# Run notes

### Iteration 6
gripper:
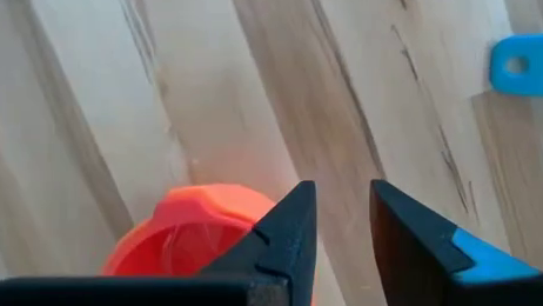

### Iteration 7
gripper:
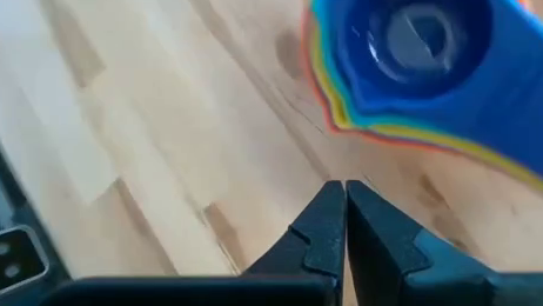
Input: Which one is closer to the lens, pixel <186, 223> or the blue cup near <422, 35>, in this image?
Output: The blue cup near <422, 35>.
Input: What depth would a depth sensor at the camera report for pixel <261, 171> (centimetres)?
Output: 23.8 cm.
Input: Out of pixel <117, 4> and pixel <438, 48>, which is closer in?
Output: Pixel <438, 48>.
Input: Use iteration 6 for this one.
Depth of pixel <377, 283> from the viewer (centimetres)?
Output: 21.4 cm.
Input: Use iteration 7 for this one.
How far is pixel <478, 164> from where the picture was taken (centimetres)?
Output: 18.3 cm.
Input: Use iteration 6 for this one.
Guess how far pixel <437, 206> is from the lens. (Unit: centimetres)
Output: 20.4 cm.
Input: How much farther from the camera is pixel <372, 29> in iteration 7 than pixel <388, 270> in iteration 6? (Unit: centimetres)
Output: 4.9 cm.
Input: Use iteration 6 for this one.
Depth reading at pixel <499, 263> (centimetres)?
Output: 5.9 cm.
